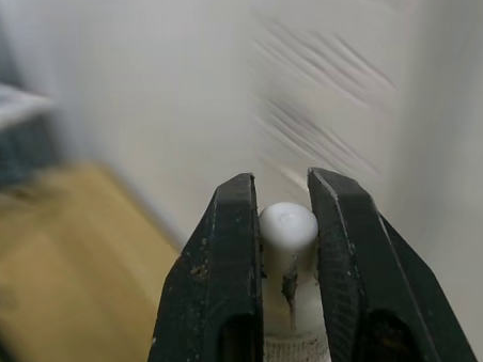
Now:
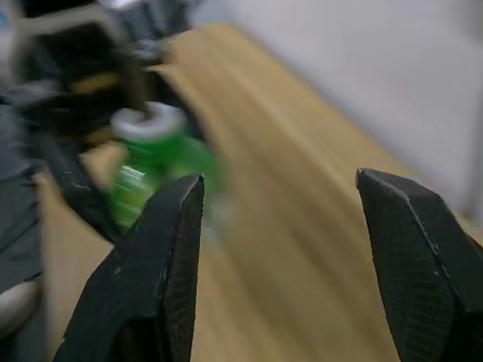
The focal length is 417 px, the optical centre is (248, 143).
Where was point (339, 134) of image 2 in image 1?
hidden
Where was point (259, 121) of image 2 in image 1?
[123, 287]
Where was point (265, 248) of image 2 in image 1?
out of view
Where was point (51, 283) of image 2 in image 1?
out of view
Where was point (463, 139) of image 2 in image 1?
hidden
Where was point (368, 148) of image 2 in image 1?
hidden
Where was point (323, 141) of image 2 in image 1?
hidden
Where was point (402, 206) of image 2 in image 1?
on the gripper
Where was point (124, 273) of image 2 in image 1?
on the gripper
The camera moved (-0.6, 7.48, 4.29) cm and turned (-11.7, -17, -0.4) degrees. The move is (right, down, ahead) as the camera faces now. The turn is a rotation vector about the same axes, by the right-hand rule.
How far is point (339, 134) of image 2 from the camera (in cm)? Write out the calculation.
Same point in image 1: hidden, so can't triangulate
Estimated depth ~ 37.1 cm
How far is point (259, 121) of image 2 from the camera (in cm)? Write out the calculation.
Same point in image 1: (123, 287)
Lens distortion: small
Without the rotation = (123, 287) rotated by (11.7, 17, 0.4) degrees = (253, 192)
Shift in y = 192 - 121 = 71 px
Pixels from centre = 192 - 143 = 49 px
Depth = (focal length * move down - pixels from centre * move ahead) / shift = (417 * 7.48 - 49 * 4.29) / 71 = (3119.16 - 210.21) / 71 = 2908.95 / 71 = 41.0 cm
